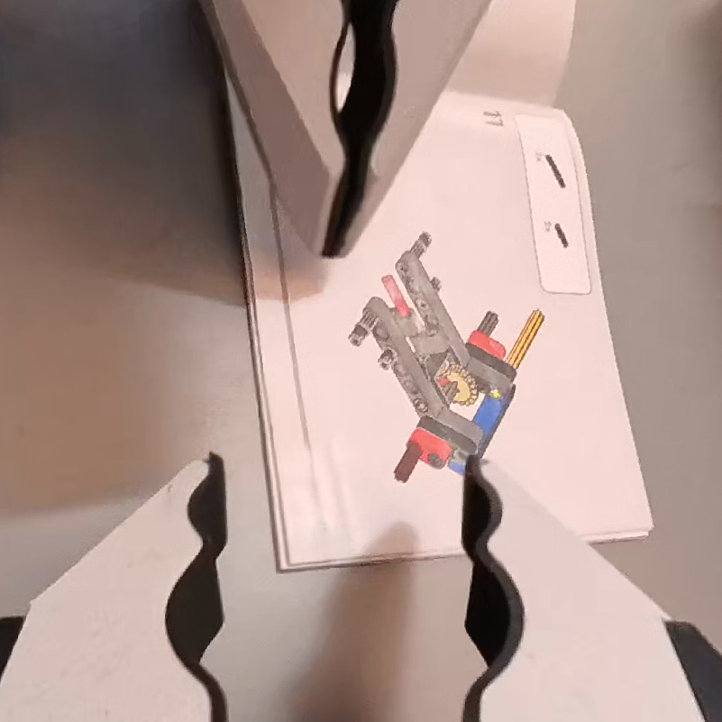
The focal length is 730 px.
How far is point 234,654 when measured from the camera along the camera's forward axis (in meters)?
0.14

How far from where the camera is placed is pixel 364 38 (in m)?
0.16

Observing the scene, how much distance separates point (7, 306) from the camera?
0.527ft

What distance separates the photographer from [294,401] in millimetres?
173

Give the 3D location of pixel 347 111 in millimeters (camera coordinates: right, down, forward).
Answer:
(-3, -49, 168)

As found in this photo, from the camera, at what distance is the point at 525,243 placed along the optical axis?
21.8 centimetres

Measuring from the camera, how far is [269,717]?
0.14 meters

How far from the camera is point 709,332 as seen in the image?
0.23m

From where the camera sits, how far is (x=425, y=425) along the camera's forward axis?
183mm

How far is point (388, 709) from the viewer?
149mm
